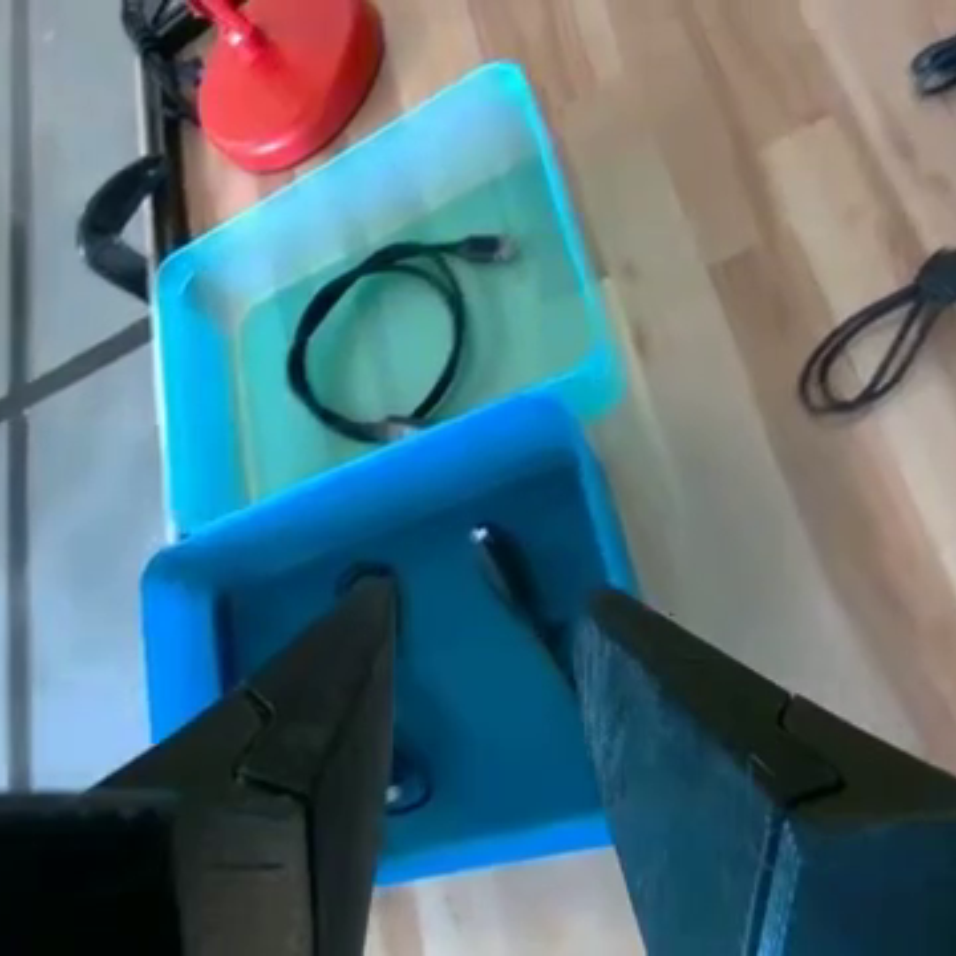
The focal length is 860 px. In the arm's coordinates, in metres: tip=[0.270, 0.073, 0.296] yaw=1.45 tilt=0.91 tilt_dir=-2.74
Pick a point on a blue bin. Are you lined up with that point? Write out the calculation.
Blue bin: at (500, 468)
Where the gripper would land, going straight down: (853, 779)
Gap right in the picture ≈ -0.129 m
Gap up in the picture ≈ 0.153 m
Picture right, in the arm's axes = (cos(yaw), sin(yaw)) = (cos(1.45), sin(1.45)) = (0.121, 0.993)
Picture up, in the arm's axes = (-sin(yaw), cos(yaw)) = (-0.993, 0.121)
Move = gap right × picture right + gap up × picture up = -0.129 × (0.121, 0.993) + 0.153 × (-0.993, 0.121) = (-0.168, -0.110) m
New position = tip + move = (0.270, 0.073) + (-0.168, -0.110) = (0.102, -0.037) m
Distance to move = √((-0.168)² + (-0.110)²) = 0.201 m
Lined up (within 0.02 m)? 0.201 ≥ 0.02, so no
